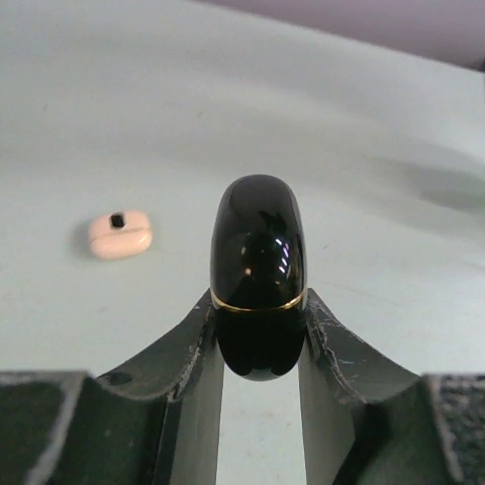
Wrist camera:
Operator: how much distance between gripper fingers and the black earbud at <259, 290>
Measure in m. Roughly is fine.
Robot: 0.05 m.
